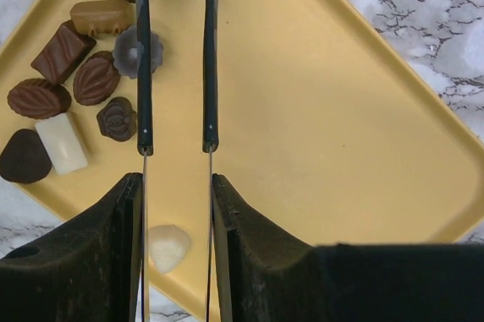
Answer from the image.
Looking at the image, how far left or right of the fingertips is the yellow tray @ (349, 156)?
Right by 11.1 centimetres.

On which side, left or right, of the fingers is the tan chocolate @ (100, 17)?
Left.

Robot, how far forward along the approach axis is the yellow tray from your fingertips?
About 6.5 centimetres.

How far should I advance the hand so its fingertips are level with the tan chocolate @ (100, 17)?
About 10.1 centimetres.

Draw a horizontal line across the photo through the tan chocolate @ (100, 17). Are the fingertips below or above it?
Below.

